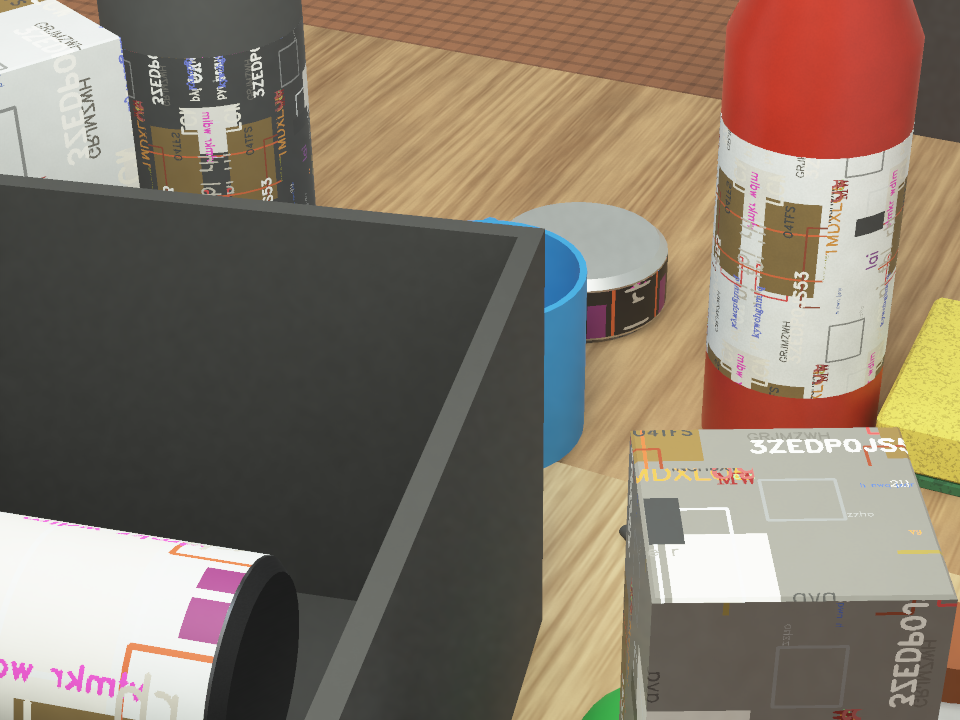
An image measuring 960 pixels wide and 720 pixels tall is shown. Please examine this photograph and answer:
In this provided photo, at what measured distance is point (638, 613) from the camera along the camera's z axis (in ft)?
1.43

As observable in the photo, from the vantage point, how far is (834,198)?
70.9 cm

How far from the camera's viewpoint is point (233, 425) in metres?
0.67

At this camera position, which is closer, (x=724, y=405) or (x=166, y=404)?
(x=166, y=404)

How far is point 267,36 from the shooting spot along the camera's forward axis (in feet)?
2.55

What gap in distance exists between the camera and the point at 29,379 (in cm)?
68.5

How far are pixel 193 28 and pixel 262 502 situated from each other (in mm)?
207

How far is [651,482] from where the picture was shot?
43.6 centimetres

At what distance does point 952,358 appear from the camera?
80.2 cm

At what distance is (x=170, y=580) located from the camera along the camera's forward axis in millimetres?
509

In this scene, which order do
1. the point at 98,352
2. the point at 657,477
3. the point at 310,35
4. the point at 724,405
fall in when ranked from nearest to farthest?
the point at 657,477 < the point at 98,352 < the point at 724,405 < the point at 310,35

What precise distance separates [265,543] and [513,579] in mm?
121

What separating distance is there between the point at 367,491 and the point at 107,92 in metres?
0.18

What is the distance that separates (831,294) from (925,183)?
30.1cm

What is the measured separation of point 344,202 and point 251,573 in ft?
1.66

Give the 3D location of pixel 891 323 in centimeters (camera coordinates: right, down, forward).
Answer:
(19.8, -1.8, 88.4)

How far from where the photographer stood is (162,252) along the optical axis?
0.64 meters

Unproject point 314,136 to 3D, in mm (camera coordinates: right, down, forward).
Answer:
(-96, -130, 1065)

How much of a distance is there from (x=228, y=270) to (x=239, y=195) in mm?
174

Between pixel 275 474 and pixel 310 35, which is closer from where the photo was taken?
pixel 275 474

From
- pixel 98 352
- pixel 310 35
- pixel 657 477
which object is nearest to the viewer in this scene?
pixel 657 477

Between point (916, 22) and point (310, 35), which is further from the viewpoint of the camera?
point (310, 35)

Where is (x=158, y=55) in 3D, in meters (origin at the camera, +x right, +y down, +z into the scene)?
(-0.135, -0.128, 0.770)
